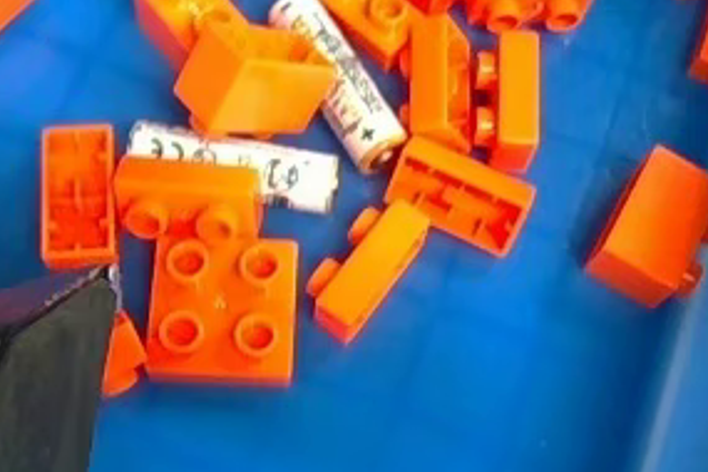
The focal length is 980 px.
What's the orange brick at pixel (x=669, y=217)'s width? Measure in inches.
Around 0.8in.

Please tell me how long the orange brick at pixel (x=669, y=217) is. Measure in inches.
Around 1.3in.

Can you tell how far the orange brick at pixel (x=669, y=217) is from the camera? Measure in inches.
Around 8.4in.

